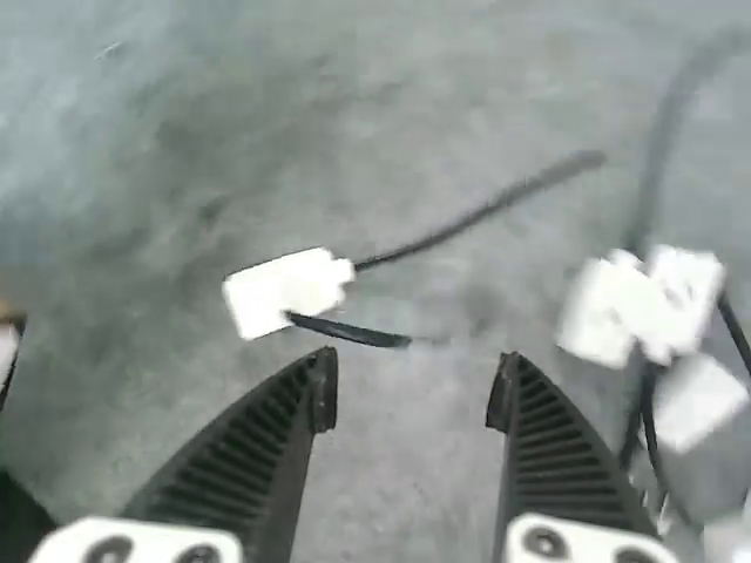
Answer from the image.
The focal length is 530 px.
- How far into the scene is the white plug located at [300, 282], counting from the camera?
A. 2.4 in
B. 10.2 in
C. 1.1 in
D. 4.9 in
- B
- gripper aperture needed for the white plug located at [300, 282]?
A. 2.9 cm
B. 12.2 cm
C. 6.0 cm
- A
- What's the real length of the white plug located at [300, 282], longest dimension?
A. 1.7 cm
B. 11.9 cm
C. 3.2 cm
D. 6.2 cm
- D
